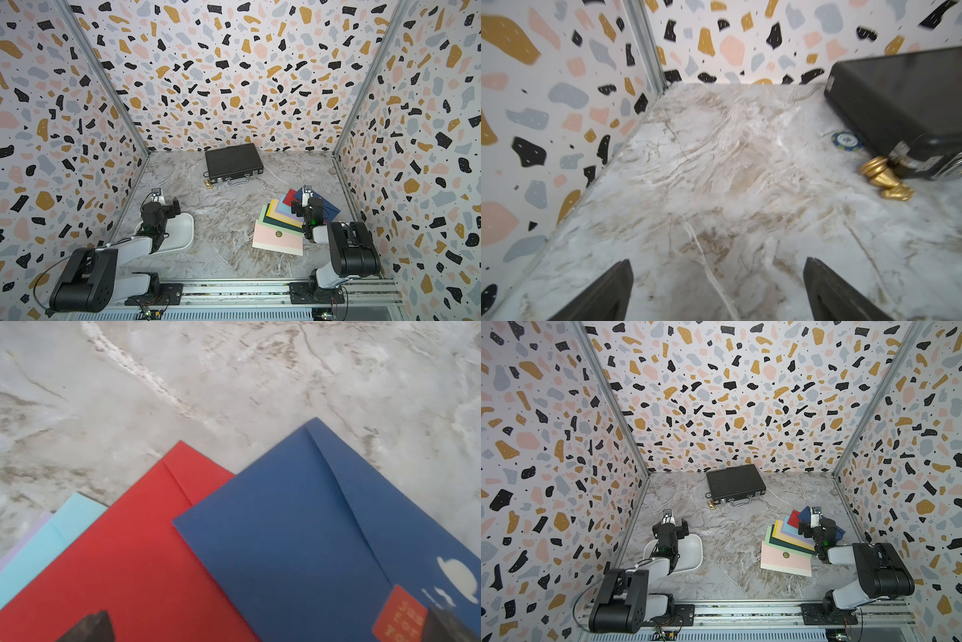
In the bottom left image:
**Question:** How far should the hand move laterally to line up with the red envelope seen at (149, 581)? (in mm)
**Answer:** Looks like 54 millimetres left.

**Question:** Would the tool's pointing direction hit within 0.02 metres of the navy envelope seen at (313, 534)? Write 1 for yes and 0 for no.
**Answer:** 0

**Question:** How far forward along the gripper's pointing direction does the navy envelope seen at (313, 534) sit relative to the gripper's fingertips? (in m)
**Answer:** 0.070 metres.

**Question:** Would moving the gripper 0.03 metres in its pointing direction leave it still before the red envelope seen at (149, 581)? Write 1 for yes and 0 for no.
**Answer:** 1

